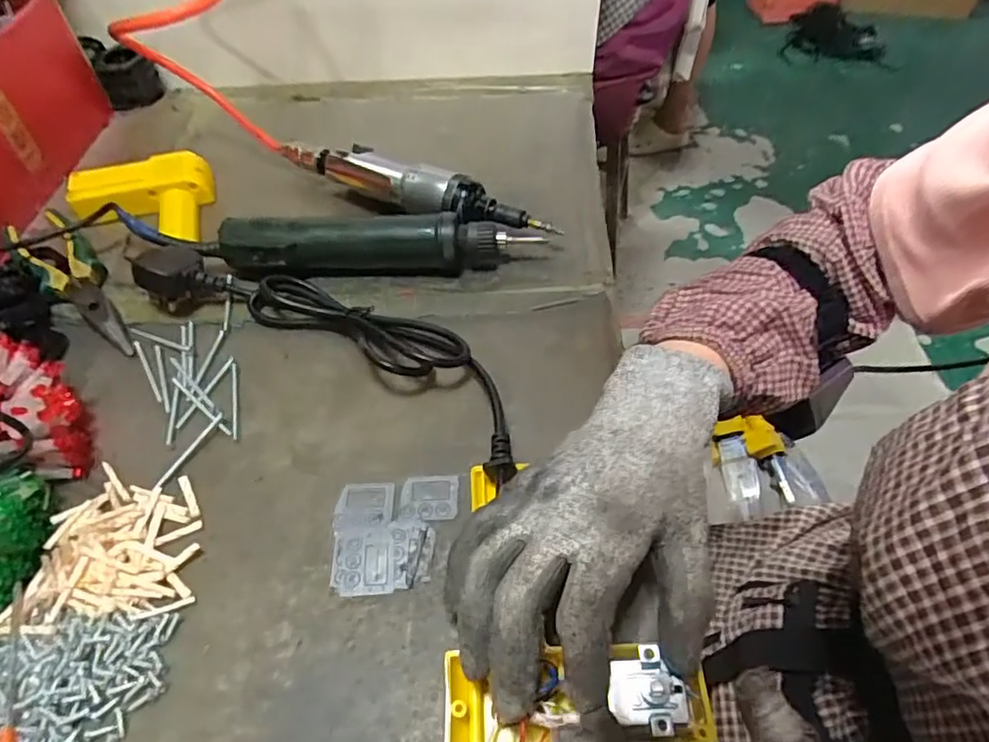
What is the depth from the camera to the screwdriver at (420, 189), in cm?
50.0
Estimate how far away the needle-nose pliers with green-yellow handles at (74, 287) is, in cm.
45.9
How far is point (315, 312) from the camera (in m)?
0.389
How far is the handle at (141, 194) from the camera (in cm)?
53.8
